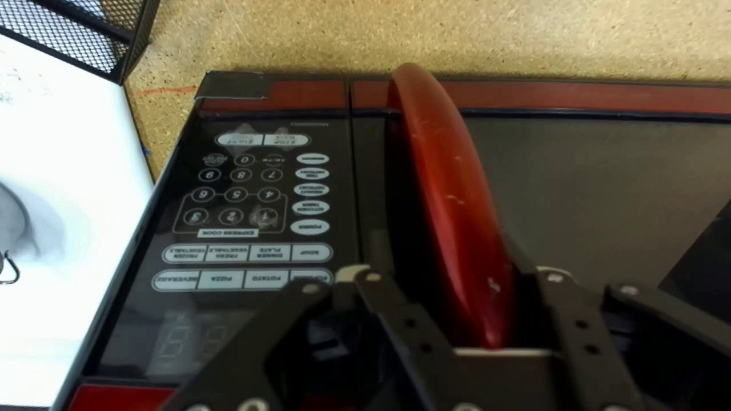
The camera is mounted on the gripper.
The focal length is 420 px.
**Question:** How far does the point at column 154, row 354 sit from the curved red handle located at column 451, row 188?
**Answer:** 4.7 inches

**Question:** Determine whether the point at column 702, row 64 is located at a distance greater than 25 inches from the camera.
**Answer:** No

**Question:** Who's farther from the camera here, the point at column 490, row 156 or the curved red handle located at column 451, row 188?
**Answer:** The point at column 490, row 156

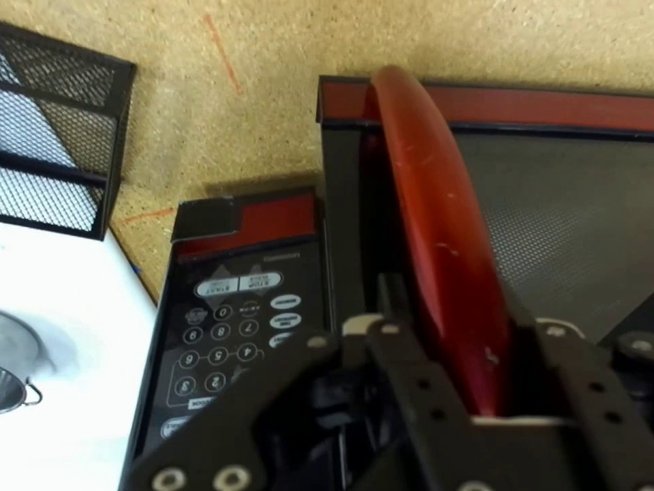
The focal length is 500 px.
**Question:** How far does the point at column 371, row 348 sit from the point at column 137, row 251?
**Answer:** 14.1 inches

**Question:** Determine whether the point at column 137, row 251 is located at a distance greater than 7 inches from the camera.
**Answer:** Yes

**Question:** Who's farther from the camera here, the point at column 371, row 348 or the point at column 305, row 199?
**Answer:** The point at column 305, row 199

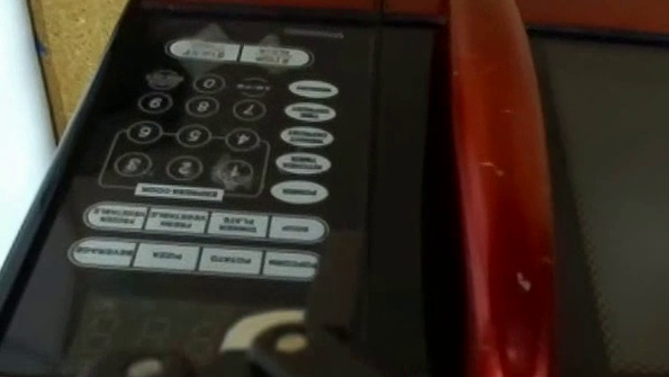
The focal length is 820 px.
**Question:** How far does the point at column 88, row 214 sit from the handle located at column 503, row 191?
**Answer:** 4.9 inches

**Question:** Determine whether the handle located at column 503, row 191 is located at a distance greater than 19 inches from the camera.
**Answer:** No

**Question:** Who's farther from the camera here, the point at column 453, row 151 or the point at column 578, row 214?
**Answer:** The point at column 578, row 214

